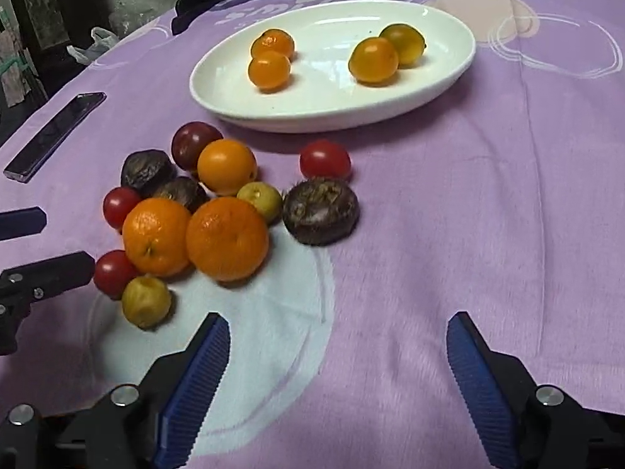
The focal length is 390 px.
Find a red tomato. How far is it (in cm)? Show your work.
Pixel: (321, 157)
Edge pixels: (300, 158), (350, 161)
Span in the image = √((350 − 300)² + (161 − 158)²) = 50 px
True span ≈ 3.1 cm
Distance from the camera = focal length × true span ÷ span in the image = 390 × 3.1 ÷ 50 = 24.2 cm
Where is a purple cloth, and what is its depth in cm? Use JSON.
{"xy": [594, 196], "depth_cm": 20.1}
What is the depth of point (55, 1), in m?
1.119
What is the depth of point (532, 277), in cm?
17.8
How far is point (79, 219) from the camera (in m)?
0.268
